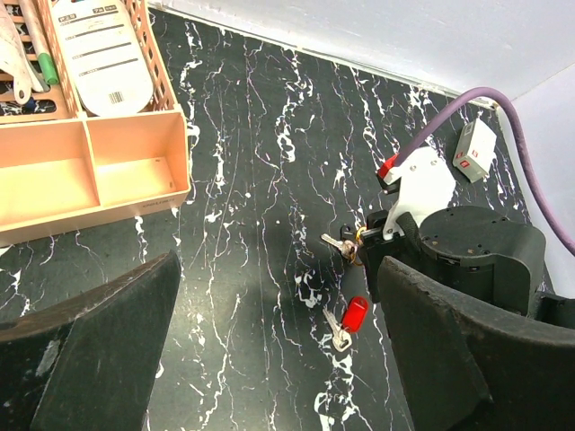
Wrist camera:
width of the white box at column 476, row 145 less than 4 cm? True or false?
False.

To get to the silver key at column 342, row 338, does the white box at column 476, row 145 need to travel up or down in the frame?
Down.

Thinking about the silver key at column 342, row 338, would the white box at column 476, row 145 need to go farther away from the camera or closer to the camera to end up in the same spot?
Closer.

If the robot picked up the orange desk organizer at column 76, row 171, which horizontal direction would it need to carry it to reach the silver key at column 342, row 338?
Right.

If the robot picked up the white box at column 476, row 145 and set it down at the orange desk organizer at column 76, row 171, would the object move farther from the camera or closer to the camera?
Closer.

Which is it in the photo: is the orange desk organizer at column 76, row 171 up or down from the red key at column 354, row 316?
Up.

